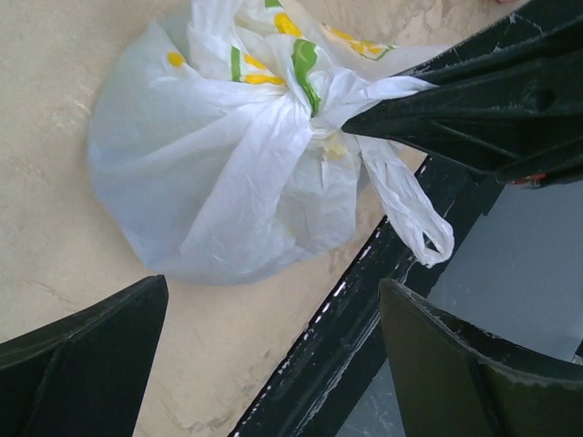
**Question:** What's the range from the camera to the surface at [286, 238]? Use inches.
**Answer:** It's 8.8 inches away.

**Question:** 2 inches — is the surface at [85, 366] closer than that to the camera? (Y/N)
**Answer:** N.

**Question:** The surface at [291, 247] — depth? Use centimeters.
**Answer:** The camera is 22.8 centimeters from the surface at [291, 247].

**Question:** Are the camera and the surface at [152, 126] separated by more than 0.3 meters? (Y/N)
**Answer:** N.

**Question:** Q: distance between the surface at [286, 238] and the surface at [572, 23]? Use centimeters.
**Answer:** 15.4 centimeters or so.

